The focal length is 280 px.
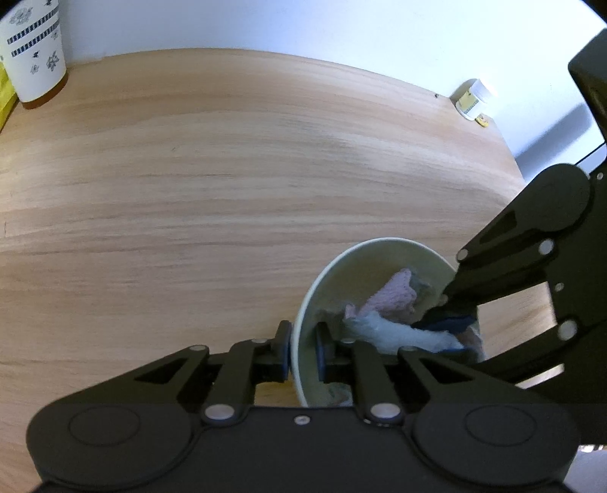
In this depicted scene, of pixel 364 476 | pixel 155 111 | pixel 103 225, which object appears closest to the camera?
pixel 364 476

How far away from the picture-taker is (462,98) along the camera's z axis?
1.554 ft

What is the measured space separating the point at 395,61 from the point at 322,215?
0.321m

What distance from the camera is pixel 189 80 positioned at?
0.343 m

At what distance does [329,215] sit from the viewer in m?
0.341

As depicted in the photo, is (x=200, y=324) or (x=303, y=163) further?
(x=303, y=163)

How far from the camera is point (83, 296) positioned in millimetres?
224

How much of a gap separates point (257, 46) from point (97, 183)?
0.969 feet

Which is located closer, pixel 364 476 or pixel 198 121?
pixel 364 476

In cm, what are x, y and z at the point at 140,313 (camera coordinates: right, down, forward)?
(-16.0, 5.5, 24.0)

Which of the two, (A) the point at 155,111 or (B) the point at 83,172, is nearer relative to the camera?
(B) the point at 83,172

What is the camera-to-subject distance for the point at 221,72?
35.8 cm

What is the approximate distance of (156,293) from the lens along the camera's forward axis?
251mm

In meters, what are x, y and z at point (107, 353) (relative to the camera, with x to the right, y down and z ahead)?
(-0.192, 0.093, 0.215)

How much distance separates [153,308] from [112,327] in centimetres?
4.8

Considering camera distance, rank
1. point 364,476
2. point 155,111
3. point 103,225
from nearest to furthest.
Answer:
point 364,476 < point 103,225 < point 155,111

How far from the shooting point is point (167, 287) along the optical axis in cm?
25.7

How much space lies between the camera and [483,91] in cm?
43.5

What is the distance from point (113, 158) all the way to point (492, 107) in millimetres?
751

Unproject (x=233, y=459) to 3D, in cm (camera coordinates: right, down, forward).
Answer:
(-1.3, 3.6, 4.1)

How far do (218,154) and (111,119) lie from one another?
0.178 meters

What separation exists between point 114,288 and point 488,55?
685 mm

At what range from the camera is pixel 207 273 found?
0.273 metres
